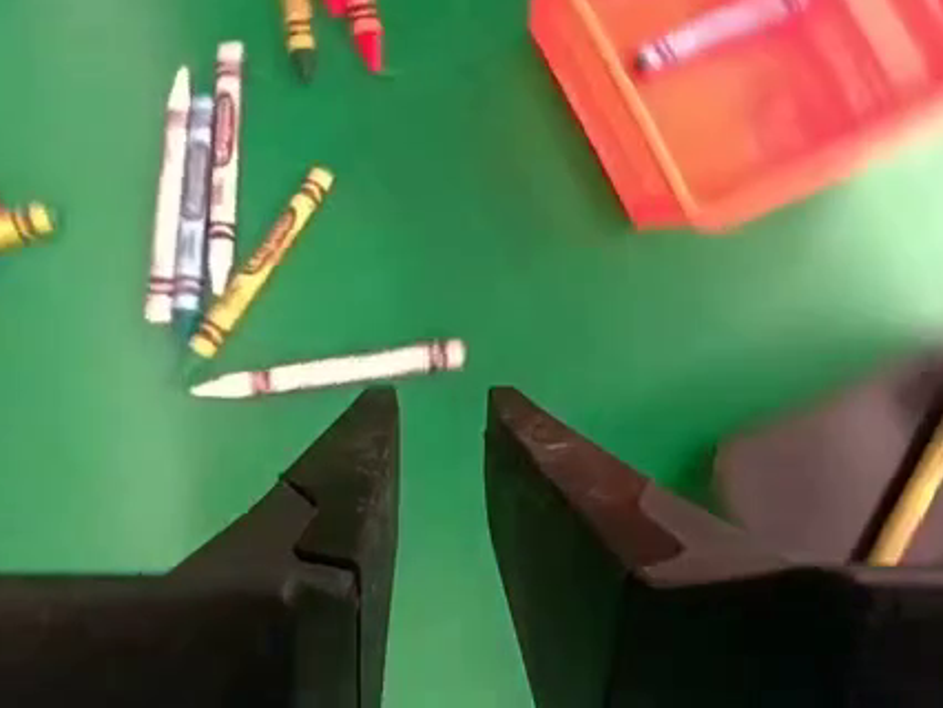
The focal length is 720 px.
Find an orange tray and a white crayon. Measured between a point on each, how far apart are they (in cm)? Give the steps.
Orange tray: at (791, 45), depth ≈ 29.1 cm
White crayon: at (326, 372), depth ≈ 25.1 cm
Gap in the image plane ≈ 22.6 cm
Depth gap = 29.1 − 25.1 = 4.0 cm
Distance = √(gap in the image plane² + depth gap²) = √(22.6² + 4.0²) = 23.0 cm
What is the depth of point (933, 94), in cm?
25.2
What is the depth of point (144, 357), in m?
0.247
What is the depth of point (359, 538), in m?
0.063
